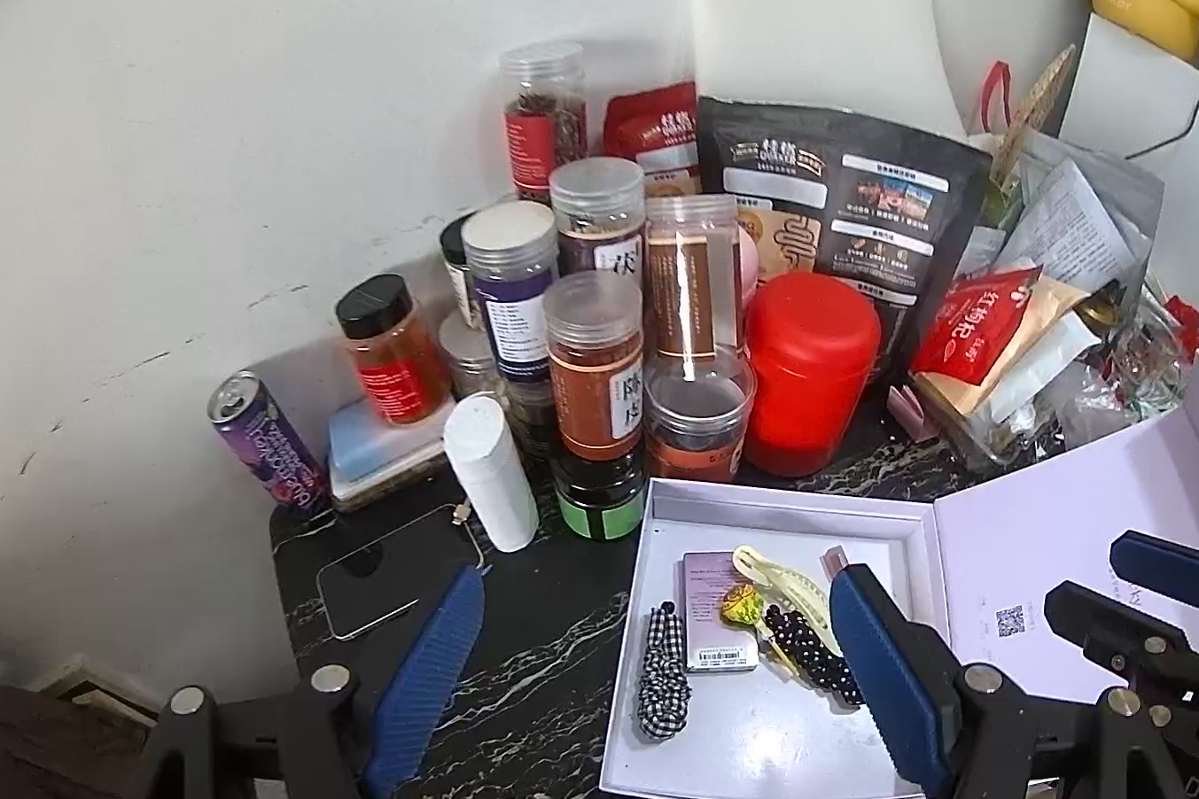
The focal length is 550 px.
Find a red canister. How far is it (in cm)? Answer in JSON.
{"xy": [808, 371], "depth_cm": 36.2}
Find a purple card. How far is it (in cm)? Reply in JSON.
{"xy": [715, 608], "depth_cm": 36.5}
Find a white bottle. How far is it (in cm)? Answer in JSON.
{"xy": [489, 467], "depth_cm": 32.8}
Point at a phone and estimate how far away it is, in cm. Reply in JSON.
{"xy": [386, 582], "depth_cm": 38.7}
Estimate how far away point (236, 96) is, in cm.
22.4
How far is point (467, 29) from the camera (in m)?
0.284
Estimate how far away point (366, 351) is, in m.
0.353
